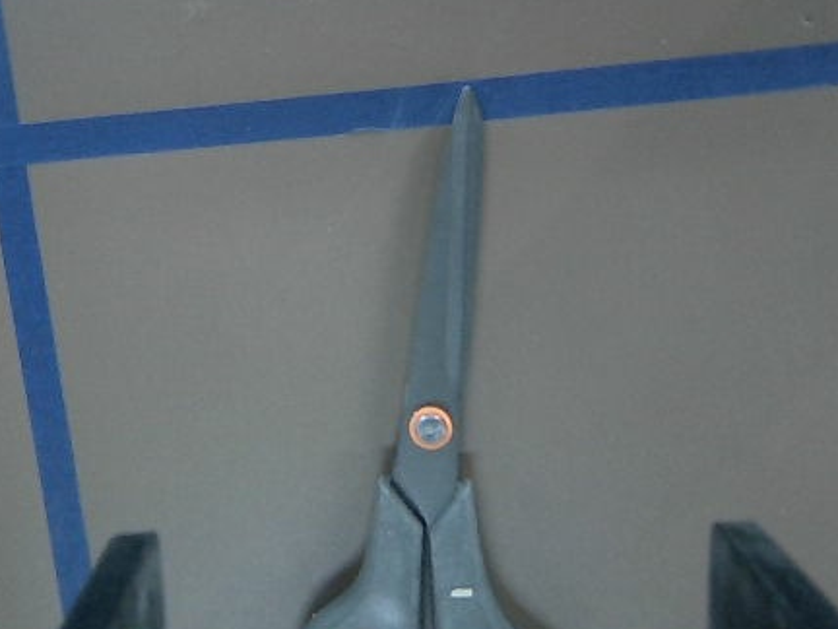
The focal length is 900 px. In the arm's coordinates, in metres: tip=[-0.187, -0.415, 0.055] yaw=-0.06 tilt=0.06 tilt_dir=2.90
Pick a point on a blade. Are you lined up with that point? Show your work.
Blade: pixel (425, 474)
Where the gripper would land: (428, 443)
Error right in the picture ≈ 0.000 m
Error up in the picture ≈ -0.009 m
Picture right, in the arm's axes = (cos(yaw), sin(yaw)) = (cos(-0.06), sin(-0.06)) = (0.998, -0.060)
Picture up, in the arm's axes = (-sin(yaw), cos(yaw)) = (0.060, 0.998)
Move = error right × picture right + error up × picture up = 0.000 × (0.998, -0.060) + (-0.009) × (0.060, 0.998) = (-0.001, -0.009) m
Target = tip + move = (-0.187, -0.415) + (-0.001, -0.009) = (-0.188, -0.424) m
Length of the move = √((-0.001)² + (-0.009)²) = 0.009 m
Lined up (within 0.02 m)? 0.009 < 0.02, so yes
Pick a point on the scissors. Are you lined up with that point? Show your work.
Scissors: pixel (418, 612)
Where the gripper would land: (428, 443)
Error right in the picture ≈ -0.003 m
Error up in the picture ≈ -0.045 m
Picture right, in the arm's axes = (cos(yaw), sin(yaw)) = (cos(-0.06), sin(-0.06)) = (0.998, -0.060)
Picture up, in the arm's axes = (-sin(yaw), cos(yaw)) = (0.060, 0.998)
Move = error right × picture right + error up × picture up = -0.003 × (0.998, -0.060) + (-0.045) × (0.060, 0.998) = (-0.006, -0.045) m
Target = tip + move = (-0.187, -0.415) + (-0.006, -0.045) = (-0.193, -0.460) m
Length of the move = √((-0.006)² + (-0.045)²) = 0.045 m
Lined up (within 0.02 m)? 0.045 ≥ 0.02, so no
